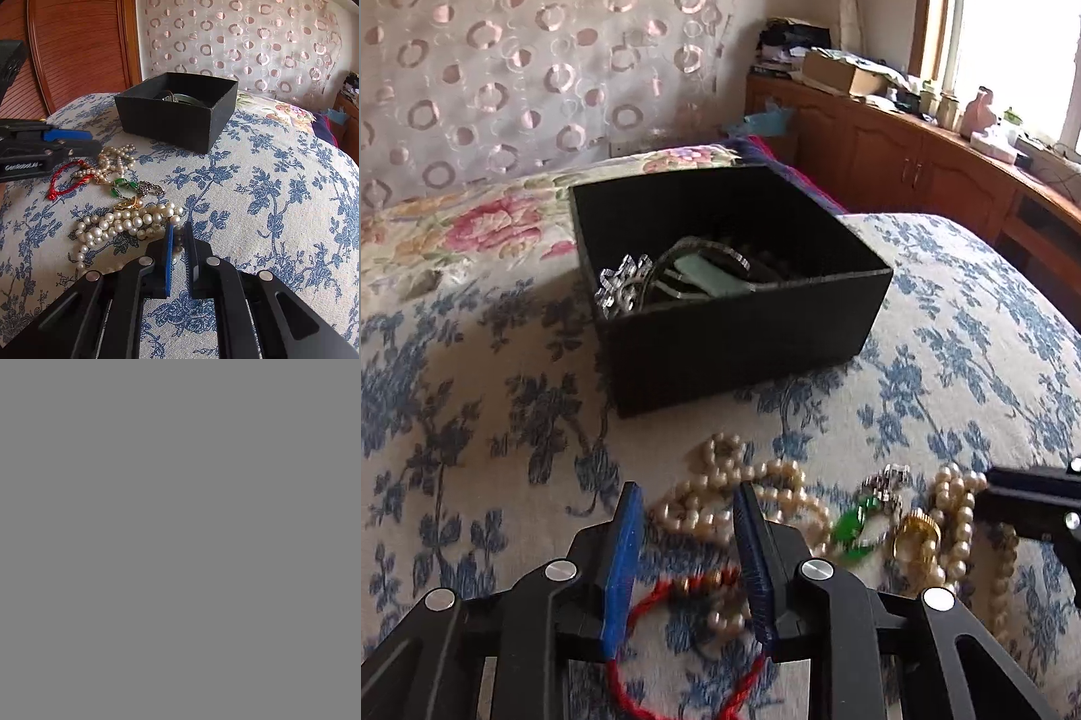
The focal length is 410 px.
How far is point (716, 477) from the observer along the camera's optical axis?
147 millimetres

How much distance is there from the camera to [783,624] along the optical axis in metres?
0.06

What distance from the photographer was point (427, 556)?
4.46 inches

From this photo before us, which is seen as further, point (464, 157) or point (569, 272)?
point (464, 157)

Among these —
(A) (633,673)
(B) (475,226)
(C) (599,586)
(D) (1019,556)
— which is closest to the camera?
(C) (599,586)

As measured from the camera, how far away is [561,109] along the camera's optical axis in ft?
5.01

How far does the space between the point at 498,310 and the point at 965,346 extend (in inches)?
11.34

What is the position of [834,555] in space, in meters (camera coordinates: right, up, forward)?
(0.044, -0.071, 0.134)

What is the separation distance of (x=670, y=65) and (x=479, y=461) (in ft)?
6.75

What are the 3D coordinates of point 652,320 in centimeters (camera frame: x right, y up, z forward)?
(-2.3, 1.3, 13.5)

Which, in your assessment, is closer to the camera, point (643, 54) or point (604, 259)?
point (604, 259)

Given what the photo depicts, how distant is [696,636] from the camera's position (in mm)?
111

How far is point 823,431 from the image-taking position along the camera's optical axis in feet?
0.57

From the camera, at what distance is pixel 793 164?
1.74 meters

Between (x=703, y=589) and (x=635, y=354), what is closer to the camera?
(x=703, y=589)

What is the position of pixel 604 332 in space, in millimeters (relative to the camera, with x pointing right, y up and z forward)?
(-39, 10, 133)

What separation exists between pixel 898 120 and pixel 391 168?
6.936ft

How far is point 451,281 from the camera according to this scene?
0.60 meters

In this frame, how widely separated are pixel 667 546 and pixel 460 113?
6.491 ft

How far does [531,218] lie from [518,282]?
0.81 metres

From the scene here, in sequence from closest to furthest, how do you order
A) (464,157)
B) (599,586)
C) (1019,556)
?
(599,586) → (1019,556) → (464,157)

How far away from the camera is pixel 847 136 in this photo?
4.727 feet

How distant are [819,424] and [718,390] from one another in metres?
0.05
